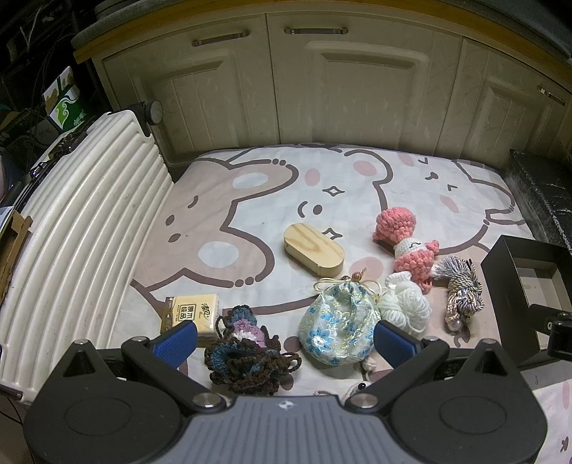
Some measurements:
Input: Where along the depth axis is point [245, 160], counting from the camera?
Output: Roughly 0.505 m from the viewpoint.
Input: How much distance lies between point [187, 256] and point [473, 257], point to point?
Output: approx 0.446 m
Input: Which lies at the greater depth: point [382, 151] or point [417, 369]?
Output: Point [382, 151] is further away.
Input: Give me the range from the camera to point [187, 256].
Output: The camera is 0.388 m from point [187, 256].
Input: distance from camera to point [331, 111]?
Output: Roughly 0.459 m.
